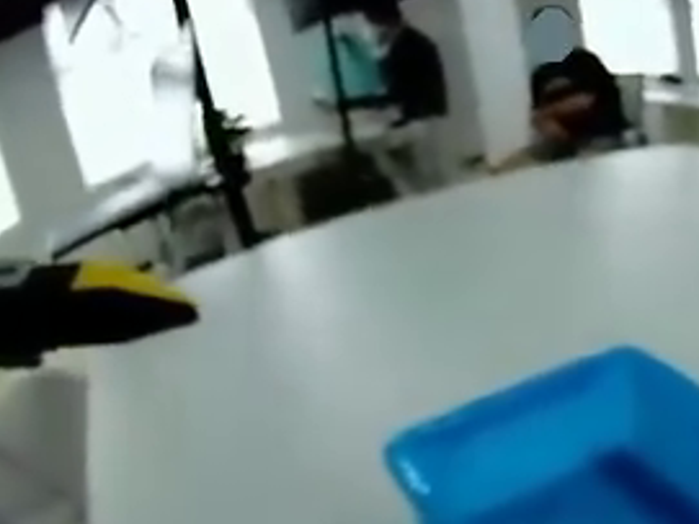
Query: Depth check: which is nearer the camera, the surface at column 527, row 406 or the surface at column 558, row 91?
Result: The surface at column 527, row 406 is closer.
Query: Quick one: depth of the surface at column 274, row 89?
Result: Roughly 13.6 ft from the viewpoint.
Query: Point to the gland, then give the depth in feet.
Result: I don't see the gland anywhere in the frame.
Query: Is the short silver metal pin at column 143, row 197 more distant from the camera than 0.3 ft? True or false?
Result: I can't find the short silver metal pin in this picture.
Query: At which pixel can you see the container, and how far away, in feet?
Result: column 478, row 453, 0.7 ft
